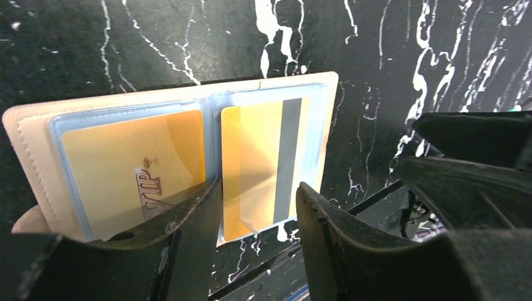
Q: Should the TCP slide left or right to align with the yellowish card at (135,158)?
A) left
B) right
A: A
